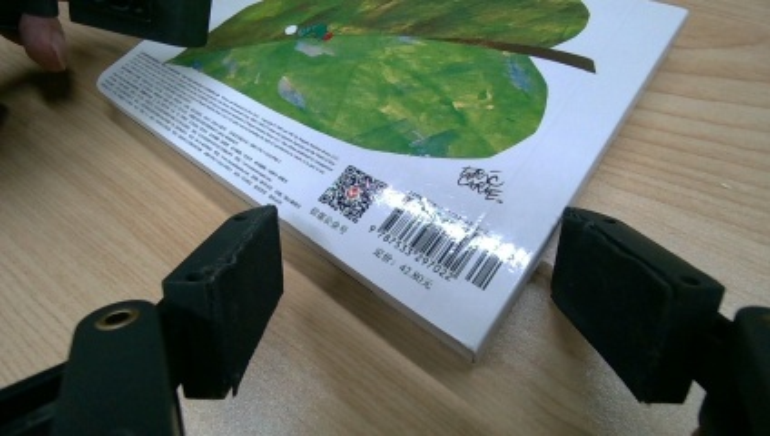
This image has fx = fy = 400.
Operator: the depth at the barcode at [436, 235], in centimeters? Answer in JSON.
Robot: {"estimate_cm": 9.2}
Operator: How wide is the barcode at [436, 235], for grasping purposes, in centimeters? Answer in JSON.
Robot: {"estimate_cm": 1.3}
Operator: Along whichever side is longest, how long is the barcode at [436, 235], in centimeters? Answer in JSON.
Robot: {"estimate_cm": 2.7}
